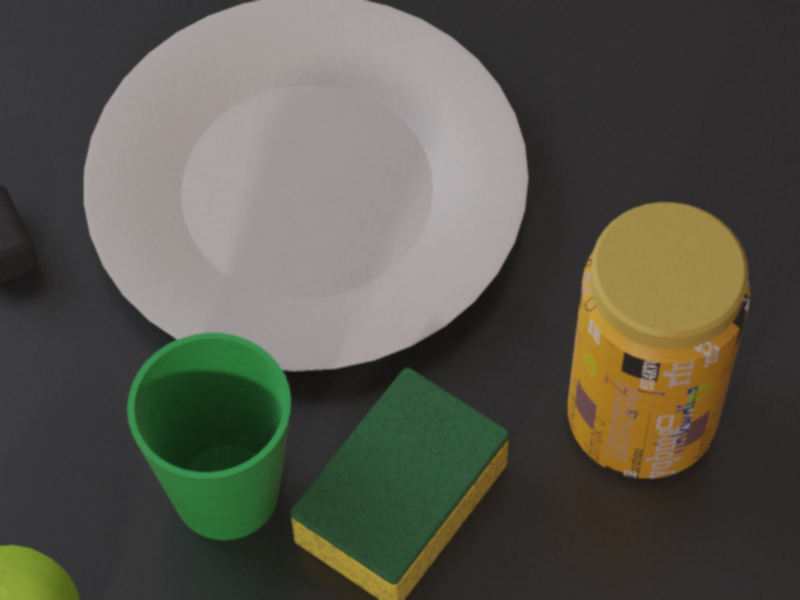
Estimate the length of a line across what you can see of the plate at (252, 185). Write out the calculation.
Actual span ≈ 22.7 cm
Endpoints: (84, 185), (526, 185)
Span in the image = 526 - 84 = 442 px
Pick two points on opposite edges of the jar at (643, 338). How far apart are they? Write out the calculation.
Actual span ≈ 7.1 cm
Endpoints: (577, 329), (736, 351)
Span in the image = √((736 - 577)² + (351 - 329)²) = 161 px
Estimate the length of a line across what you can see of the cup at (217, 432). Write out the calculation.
Actual span ≈ 7.0 cm
Endpoints: (154, 470), (289, 391)
Span in the image = √((289 - 154)² + (470 - 391)²) = 156 px
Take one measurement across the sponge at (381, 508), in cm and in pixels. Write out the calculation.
Actual span ≈ 9.9 cm
Endpoints: (335, 569), (463, 402)
Span in the image = √((463 - 335)² + (569 - 402)²) = 210 px
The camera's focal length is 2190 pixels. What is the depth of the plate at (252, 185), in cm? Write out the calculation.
Distance from the camera = focal length · actual span / span in the image = 2190 · 22.7 / 442 = 112.5 cm
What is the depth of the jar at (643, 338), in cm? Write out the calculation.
Distance from the camera = focal length · actual span / span in the image = 2190 · 7.1 / 161 = 96.6 cm
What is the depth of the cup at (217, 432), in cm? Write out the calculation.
Distance from the camera = focal length · actual span / span in the image = 2190 · 7.0 / 156 = 98.3 cm
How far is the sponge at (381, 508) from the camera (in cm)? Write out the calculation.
Distance from the camera = focal length · actual span / span in the image = 2190 · 9.9 / 210 = 103.2 cm
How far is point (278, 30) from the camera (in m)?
1.180
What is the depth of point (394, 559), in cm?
100.6
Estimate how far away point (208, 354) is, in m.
1.008
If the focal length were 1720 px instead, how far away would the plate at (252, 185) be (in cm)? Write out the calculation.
Distance from the camera = focal length · actual span / span in the image = 1720 · 22.7 / 442 = 88.3 cm
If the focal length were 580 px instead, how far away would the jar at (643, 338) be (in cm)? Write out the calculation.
Distance from the camera = focal length · actual span / span in the image = 580 · 7.1 / 161 = 25.6 cm
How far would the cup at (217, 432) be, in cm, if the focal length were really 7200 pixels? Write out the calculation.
Distance from the camera = focal length · actual span / span in the image = 7200 · 7.0 / 156 = 323.1 cm
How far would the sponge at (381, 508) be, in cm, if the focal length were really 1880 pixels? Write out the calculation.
Distance from the camera = focal length · actual span / span in the image = 1880 · 9.9 / 210 = 88.6 cm
